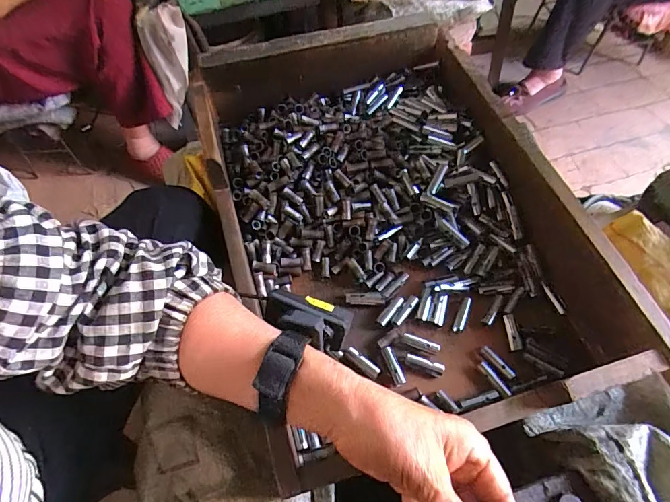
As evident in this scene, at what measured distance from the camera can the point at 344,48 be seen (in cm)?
49.4

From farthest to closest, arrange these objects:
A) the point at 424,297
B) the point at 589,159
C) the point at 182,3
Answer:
the point at 589,159 → the point at 182,3 → the point at 424,297

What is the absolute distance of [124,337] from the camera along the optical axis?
0.28m

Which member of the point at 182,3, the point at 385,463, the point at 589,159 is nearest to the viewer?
the point at 385,463

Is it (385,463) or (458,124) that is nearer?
(385,463)

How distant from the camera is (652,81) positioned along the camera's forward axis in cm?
133.8

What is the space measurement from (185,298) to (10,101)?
2.979ft

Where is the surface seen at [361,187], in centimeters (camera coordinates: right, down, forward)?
(3.0, -7.2, 45.1)

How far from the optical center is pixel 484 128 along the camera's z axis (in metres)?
0.46

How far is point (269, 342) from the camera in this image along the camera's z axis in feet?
0.95

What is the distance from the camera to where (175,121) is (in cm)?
98.1

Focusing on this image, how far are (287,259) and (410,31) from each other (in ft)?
1.06

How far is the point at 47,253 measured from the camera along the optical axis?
0.811 ft

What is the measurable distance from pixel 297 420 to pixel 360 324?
14.8 cm

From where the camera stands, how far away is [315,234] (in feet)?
1.46

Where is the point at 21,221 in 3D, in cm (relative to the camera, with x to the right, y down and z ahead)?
(-19.3, -1.9, 24.4)

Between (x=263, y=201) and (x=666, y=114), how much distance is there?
1389mm

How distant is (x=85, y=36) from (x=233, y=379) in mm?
836

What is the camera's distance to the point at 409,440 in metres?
0.25

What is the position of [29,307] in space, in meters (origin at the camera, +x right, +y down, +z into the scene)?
(-0.179, 0.033, 0.232)

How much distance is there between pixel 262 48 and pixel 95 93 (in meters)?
0.73

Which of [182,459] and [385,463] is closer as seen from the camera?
[385,463]

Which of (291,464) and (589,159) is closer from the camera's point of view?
(291,464)
